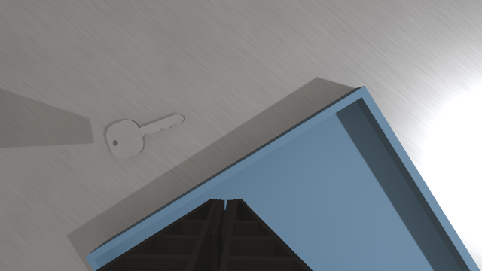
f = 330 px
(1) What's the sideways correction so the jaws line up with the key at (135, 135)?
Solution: Left 7.3 centimeters.
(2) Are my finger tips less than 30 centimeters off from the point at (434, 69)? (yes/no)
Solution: Yes.
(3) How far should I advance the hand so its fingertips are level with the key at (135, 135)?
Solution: About 11.0 centimeters.
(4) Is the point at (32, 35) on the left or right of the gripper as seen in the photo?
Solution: Left.
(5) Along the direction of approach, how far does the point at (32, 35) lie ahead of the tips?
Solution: About 13.0 centimeters.
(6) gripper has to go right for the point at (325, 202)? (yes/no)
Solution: Yes.
